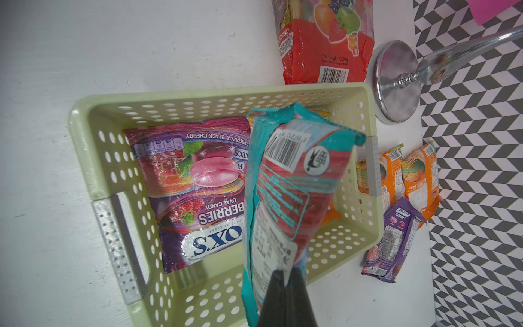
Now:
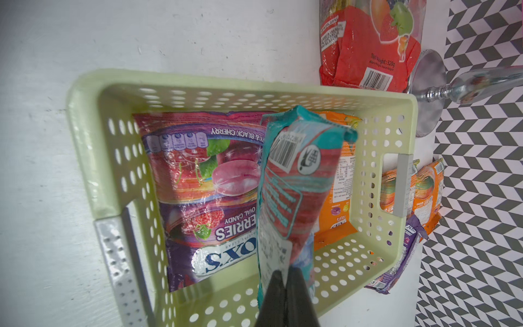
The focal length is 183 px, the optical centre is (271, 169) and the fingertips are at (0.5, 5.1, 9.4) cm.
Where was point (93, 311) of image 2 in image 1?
[107, 294]
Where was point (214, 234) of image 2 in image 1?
[197, 219]
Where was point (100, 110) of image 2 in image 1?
[91, 124]
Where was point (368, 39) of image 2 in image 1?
[317, 42]
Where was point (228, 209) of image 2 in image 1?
[206, 197]
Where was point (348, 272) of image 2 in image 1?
[331, 252]
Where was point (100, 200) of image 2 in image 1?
[95, 186]
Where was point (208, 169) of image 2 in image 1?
[186, 166]
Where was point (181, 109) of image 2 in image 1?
[161, 122]
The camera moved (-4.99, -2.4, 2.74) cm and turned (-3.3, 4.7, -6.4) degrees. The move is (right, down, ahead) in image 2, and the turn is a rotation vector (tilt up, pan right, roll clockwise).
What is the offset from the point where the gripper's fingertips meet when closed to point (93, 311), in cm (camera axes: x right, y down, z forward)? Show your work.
Same point in image 1: (107, 294)
Lens distortion: small
Without the rotation = (107, 294) rotated by (3.3, -4.7, 6.4) degrees = (71, 268)
Parallax in y = 268 − 311 = -43 px
Pixels from centre = 268 − 169 = 99 px
Depth = (focal length × move down − pixels from centre × move ahead) / parallax = (183 × (-2.4) − 99 × 2.74) / (-43) = (-439.2 − 271.26) / (-43) = -710.46 / (-43) = 16.5 cm
Right of the camera ≈ -16.2 cm
Down from the camera ≈ 11.9 cm
From the fingertips = (right, down, depth) − fingertips = (-16.2, 11.9, 16.5) − (0.5, 5.1, 9.4) = (-16.7, 6.8, 7.1) cm
Would closing now pinch that exact spot? no
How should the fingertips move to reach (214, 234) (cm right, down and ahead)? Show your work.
Same point in image 1: (197, 219)
Lens distortion: small
Without the rotation = (197, 219) rotated by (3.3, -4.7, 6.4) degrees = (175, 200)
Parallax in x = 175 − 214 = -39 px
Pixels from centre = 175 − 271 = -96 px
Depth = (focal length × move right − pixels from centre × move ahead) / parallax = (183 × (-4.99) − (-96) × 2.74) / (-39) = (-913.17 − (-263.04)) / (-39) = -650.13 / (-39) = 16.7 cm
Right of the camera ≈ -5.2 cm
Down from the camera ≈ 5.5 cm
From the fingertips = (right, down, depth) − fingertips = (-5.2, 5.5, 16.7) − (0.5, 5.1, 9.4) = (-5.7, 0.4, 7.3) cm
Would closing now pinch that exact spot? no
